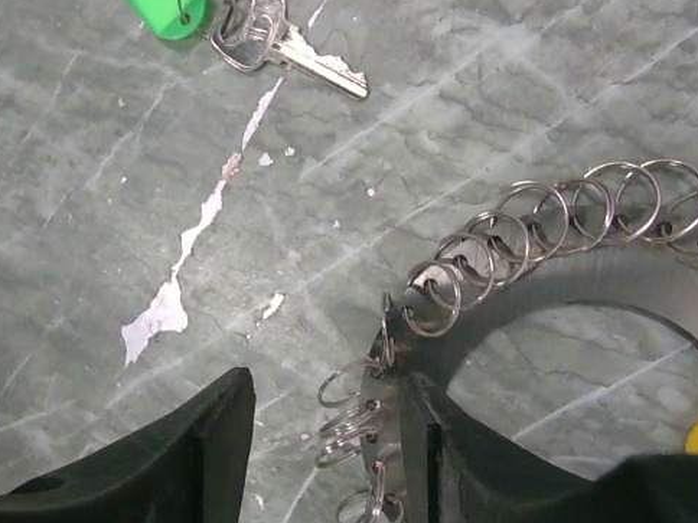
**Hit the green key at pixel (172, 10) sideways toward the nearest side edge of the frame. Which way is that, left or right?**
left

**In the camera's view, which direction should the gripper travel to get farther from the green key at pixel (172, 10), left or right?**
right

